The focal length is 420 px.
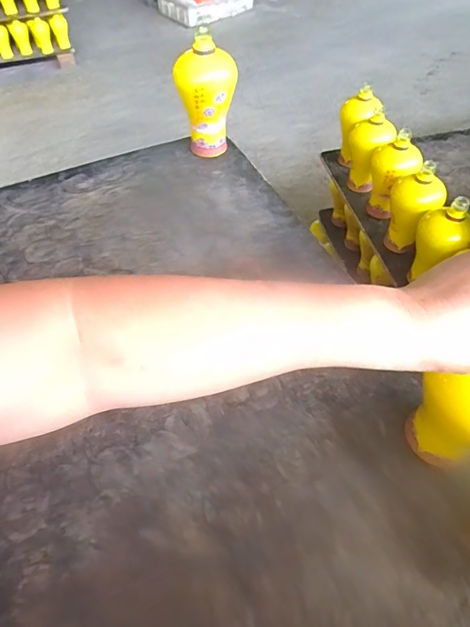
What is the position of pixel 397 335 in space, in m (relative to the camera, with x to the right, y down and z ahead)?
(0.102, 0.014, 0.261)

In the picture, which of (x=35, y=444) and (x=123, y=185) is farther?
(x=123, y=185)

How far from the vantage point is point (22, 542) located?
16.56 inches

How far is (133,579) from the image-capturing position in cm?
39.9

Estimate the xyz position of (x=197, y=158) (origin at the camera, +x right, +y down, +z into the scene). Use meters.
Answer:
(-0.073, -0.304, 0.815)

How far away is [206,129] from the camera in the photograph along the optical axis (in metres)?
0.768

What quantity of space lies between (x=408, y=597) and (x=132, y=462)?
0.302m

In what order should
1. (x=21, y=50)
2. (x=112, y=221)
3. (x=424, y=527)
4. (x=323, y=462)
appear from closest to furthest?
(x=424, y=527), (x=323, y=462), (x=112, y=221), (x=21, y=50)

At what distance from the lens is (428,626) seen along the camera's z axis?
37.1 centimetres

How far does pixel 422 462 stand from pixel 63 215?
65.7 centimetres

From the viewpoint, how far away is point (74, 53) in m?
2.272

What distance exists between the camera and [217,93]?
2.286ft

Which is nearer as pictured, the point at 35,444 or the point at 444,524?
the point at 444,524

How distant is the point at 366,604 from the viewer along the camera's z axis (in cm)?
37.9

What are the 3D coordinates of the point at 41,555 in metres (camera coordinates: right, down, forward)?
(-0.192, 0.240, 0.413)

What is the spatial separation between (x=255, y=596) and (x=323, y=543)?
0.081 metres

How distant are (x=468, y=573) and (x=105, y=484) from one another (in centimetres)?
37.0

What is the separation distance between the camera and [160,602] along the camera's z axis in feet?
1.264

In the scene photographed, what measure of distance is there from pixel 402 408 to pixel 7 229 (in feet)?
2.187

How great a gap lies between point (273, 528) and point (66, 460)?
23.9 centimetres

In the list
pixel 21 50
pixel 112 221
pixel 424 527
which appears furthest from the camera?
pixel 21 50

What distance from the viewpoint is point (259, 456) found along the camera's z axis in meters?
0.468
